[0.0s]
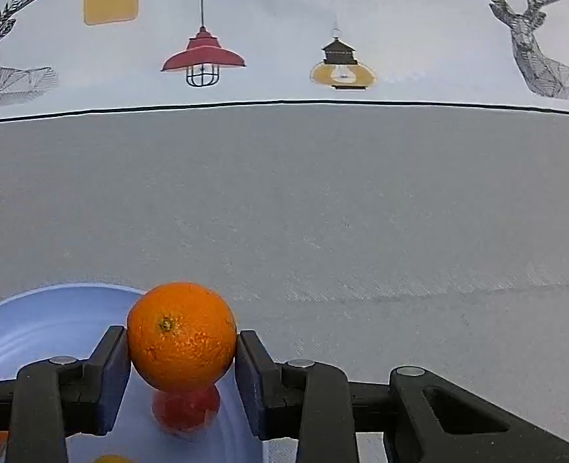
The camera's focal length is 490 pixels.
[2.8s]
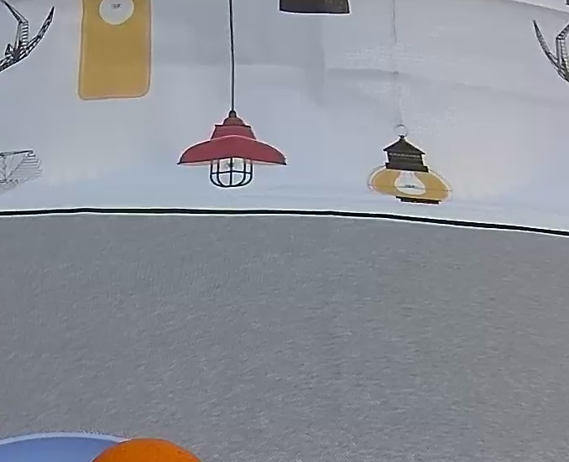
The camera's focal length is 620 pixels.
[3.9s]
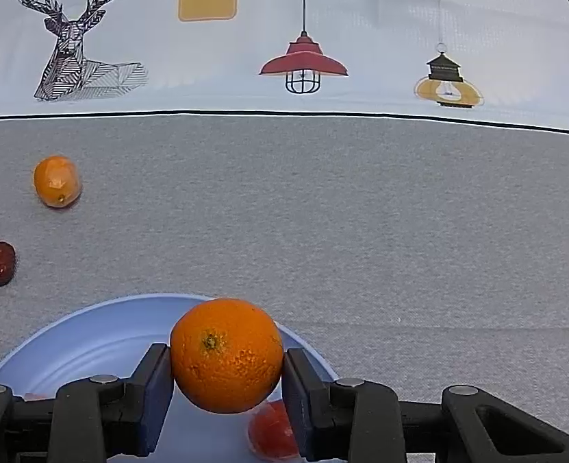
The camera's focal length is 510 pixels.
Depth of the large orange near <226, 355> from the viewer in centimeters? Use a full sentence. The distance between the lens and the large orange near <226, 355> is 14 centimeters.
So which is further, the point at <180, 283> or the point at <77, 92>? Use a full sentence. Checking the point at <180, 283> against the point at <77, 92>, the farther from the camera turns out to be the point at <77, 92>.
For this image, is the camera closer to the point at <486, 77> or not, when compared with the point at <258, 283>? no
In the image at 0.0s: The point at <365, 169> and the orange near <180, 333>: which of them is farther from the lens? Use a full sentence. When the point at <365, 169> and the orange near <180, 333> are compared by camera distance, the farther is the point at <365, 169>.
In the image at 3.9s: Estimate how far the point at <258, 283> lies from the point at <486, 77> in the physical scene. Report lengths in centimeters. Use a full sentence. The point at <486, 77> and the point at <258, 283> sit about 32 centimeters from each other.
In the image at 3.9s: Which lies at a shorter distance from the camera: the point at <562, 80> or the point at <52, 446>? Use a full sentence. The nearer to the camera, of the point at <562, 80> and the point at <52, 446>, is the point at <52, 446>.
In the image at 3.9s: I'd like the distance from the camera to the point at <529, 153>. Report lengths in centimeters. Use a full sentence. The camera sees the point at <529, 153> at a depth of 39 centimeters.
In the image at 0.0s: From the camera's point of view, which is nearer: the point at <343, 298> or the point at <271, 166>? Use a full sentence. Depth-wise, of the point at <343, 298> and the point at <271, 166>, the nearer is the point at <343, 298>.
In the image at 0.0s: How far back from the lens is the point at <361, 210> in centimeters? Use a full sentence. The point at <361, 210> appears at a camera distance of 35 centimeters.
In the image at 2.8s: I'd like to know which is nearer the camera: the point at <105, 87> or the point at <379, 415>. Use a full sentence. Between the point at <105, 87> and the point at <379, 415>, the one that comes first in depth is the point at <379, 415>.
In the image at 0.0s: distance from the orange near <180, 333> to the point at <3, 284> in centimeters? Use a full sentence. distance from the orange near <180, 333> to the point at <3, 284> is roughly 22 centimeters
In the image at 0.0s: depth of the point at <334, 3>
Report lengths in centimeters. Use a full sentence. The distance between the lens and the point at <334, 3> is 48 centimeters.
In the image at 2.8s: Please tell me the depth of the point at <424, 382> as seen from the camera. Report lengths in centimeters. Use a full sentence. Seen from the camera, the point at <424, 382> lies at a depth of 32 centimeters.
